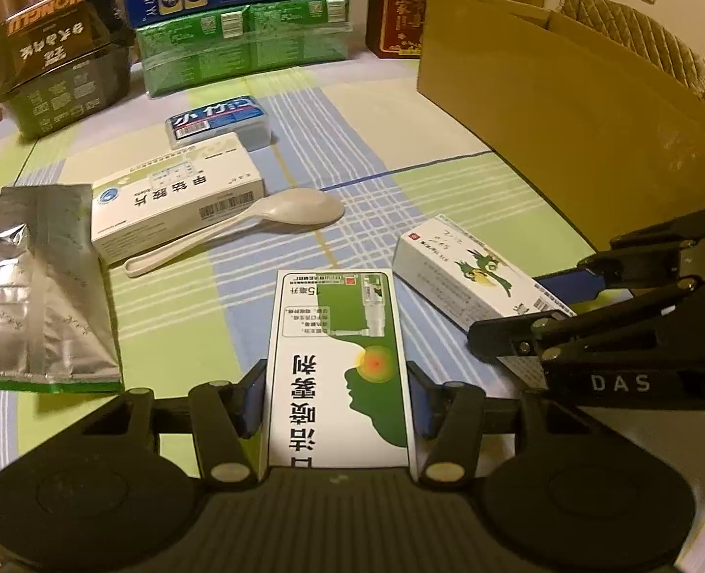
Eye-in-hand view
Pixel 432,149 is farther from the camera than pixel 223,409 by 21.4 cm.
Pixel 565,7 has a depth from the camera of 56.1 cm.
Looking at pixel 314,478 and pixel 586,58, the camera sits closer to pixel 314,478.
